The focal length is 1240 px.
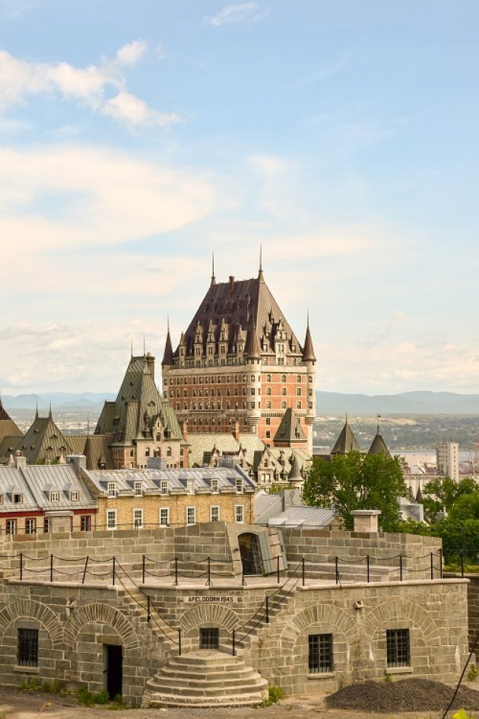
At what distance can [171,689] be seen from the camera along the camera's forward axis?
32.9 m

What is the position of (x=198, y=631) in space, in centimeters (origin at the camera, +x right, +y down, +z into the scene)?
(-115, 754, 3444)

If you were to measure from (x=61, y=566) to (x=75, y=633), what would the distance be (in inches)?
146

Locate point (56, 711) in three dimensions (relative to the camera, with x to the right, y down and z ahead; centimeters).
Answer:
(-475, 914, 3219)

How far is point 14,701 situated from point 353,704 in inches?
359

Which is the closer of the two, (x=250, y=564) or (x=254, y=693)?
(x=254, y=693)

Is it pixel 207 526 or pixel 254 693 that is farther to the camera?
pixel 207 526

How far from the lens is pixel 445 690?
3409 centimetres

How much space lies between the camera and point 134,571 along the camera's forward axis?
3916cm

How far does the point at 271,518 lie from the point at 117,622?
25.1 meters

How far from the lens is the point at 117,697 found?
34125mm

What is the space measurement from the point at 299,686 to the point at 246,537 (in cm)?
691

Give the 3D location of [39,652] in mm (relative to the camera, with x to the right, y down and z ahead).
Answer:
(-5727, 8400, 35562)

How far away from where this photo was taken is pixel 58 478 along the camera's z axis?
79.7m

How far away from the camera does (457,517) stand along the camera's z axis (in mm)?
78062

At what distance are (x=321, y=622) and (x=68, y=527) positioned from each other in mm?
10640

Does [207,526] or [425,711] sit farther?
[207,526]

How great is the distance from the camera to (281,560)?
4075 cm

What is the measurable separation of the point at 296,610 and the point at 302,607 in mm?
224

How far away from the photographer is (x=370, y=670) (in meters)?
35.6

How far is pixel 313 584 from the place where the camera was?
36.2 m
